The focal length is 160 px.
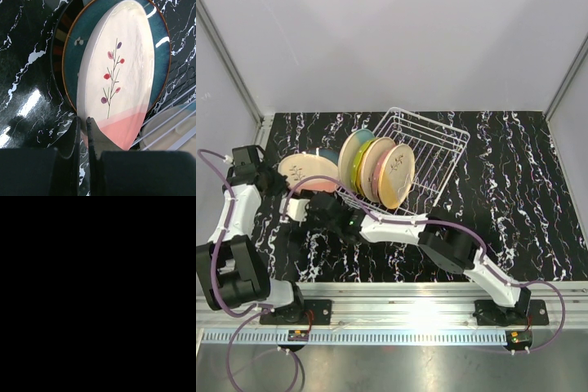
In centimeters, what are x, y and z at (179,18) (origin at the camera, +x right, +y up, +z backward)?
(17.3, 17.0, -34.9)

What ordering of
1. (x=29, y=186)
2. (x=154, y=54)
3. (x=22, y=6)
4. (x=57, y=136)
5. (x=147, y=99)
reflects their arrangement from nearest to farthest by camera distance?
1. (x=29, y=186)
2. (x=57, y=136)
3. (x=22, y=6)
4. (x=147, y=99)
5. (x=154, y=54)

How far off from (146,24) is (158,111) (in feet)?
0.74

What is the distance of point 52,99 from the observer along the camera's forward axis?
0.821 feet

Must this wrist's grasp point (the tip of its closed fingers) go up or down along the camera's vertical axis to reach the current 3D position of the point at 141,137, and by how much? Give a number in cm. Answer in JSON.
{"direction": "down", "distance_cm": 5.7}

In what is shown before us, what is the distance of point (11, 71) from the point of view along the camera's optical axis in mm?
210

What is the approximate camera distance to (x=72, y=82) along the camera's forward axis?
0.23m

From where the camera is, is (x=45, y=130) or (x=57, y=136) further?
(x=45, y=130)

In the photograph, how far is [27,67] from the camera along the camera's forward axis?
0.720 feet

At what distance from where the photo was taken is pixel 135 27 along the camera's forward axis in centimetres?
21.8

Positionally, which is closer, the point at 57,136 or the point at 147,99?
the point at 57,136

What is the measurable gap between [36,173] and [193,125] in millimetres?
315

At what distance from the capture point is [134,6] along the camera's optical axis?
0.680 feet

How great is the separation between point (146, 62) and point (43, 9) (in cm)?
16.9

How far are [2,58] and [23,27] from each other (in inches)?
1.99

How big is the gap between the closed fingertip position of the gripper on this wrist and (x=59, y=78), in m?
0.09

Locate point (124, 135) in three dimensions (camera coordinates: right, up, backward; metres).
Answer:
(0.038, -0.055, -0.236)

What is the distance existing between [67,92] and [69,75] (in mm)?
23

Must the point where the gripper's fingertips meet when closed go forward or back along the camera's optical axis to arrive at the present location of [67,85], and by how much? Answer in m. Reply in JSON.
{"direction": "forward", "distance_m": 0.072}

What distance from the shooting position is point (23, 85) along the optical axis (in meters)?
0.22

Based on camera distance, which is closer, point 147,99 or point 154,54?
point 147,99

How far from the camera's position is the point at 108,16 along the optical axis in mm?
179

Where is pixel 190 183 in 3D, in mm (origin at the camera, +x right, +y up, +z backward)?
(18, -16, -31)

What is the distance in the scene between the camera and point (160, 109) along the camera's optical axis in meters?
0.40

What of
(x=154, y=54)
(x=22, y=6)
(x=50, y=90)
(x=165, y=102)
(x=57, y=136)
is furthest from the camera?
(x=165, y=102)

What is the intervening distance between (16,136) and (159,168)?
0.25 metres

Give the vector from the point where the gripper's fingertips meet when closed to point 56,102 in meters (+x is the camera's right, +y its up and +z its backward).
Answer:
(-0.055, 0.014, -0.106)
